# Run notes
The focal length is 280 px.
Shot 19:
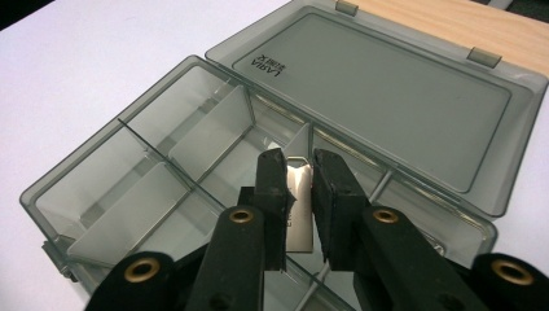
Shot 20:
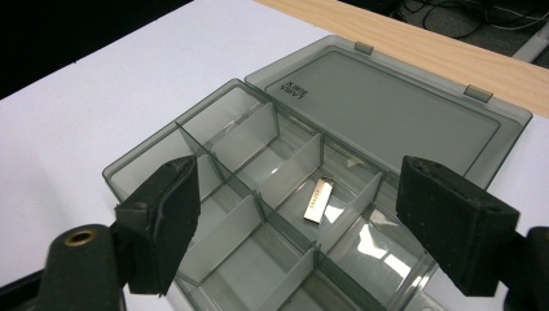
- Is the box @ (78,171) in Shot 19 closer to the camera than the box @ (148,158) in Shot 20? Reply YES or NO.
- YES
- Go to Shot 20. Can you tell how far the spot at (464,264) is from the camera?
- 71 mm
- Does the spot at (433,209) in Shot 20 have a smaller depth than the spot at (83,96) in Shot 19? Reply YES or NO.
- YES
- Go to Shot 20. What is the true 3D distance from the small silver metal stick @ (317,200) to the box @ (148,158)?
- 135 mm
